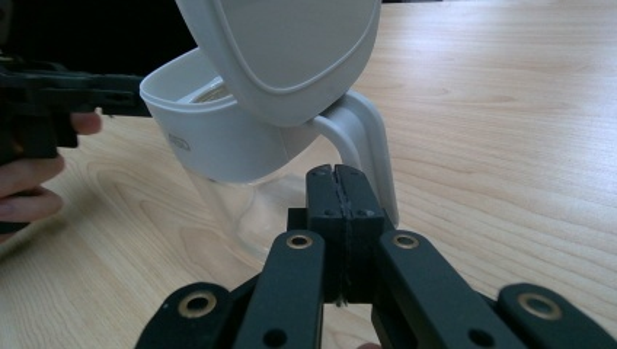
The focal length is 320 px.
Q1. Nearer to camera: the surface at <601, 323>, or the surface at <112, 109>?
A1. The surface at <601, 323>

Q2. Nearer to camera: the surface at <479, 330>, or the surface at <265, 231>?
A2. The surface at <479, 330>

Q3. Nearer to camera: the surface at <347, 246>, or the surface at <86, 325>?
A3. The surface at <347, 246>

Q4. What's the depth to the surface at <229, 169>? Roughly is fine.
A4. About 13cm

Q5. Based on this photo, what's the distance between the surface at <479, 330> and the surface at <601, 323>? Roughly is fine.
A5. About 12cm

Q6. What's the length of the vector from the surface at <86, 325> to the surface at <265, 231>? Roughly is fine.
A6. About 11cm

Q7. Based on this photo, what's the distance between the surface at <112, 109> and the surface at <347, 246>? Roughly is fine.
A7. About 18cm

